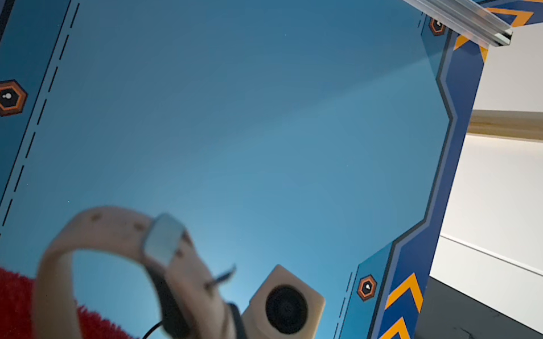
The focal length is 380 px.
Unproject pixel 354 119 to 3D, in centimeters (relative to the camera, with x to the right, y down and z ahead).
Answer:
(14.4, -9.0, 72.2)

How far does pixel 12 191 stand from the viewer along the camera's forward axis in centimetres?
47.8

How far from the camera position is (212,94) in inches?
23.09

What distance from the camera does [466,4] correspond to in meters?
0.76

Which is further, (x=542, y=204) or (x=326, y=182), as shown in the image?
(x=542, y=204)

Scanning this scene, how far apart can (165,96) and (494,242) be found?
1.86 metres

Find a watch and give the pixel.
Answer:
(64, 305)

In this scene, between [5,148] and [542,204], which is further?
[542,204]

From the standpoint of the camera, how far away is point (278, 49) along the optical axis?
0.63 metres

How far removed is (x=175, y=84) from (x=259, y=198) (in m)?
0.23

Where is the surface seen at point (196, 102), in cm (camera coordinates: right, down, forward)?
(-12.0, -9.9, 57.6)

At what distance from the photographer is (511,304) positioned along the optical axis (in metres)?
1.92

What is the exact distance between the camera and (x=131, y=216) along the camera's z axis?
0.07m

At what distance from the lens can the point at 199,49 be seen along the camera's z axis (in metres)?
0.57

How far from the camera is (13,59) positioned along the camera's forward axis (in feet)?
1.48

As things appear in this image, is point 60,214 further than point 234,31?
No

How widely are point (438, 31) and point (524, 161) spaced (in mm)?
1288

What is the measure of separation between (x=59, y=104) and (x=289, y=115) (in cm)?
36.3
